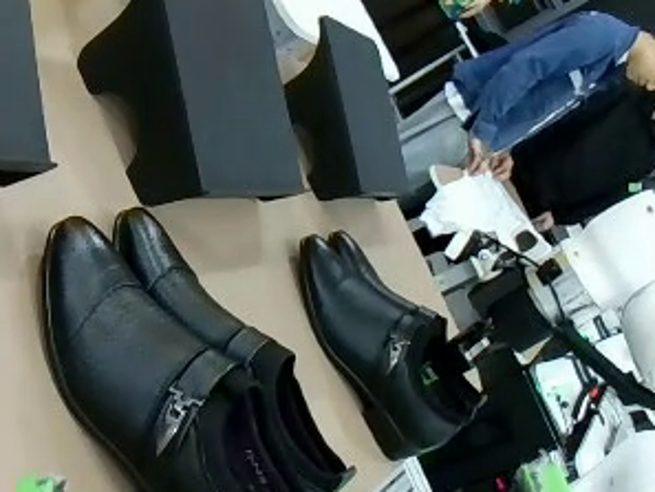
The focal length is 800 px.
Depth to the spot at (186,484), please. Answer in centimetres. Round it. It's roughly 48 cm from the lens.
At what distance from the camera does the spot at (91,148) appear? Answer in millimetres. Depth: 654 mm.
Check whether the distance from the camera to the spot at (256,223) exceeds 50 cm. yes
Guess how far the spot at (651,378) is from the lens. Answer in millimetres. It's roughly 763 mm from the lens.
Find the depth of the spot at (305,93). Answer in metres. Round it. Looks like 1.05 m.
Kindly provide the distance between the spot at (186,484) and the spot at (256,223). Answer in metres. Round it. 0.41 m
